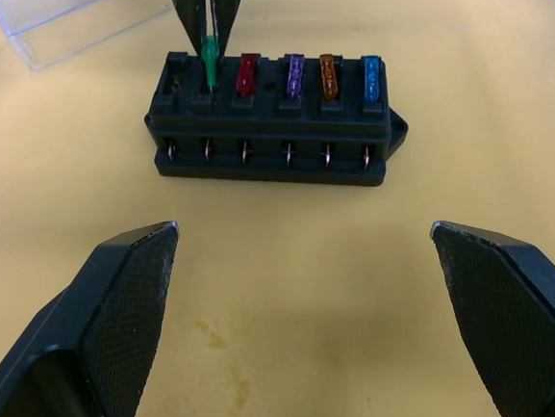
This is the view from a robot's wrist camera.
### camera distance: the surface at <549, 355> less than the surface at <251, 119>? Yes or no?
yes

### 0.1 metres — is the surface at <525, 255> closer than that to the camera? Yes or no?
yes

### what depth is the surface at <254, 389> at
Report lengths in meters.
0.121

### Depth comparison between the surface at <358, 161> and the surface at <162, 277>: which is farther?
surface at <358, 161>

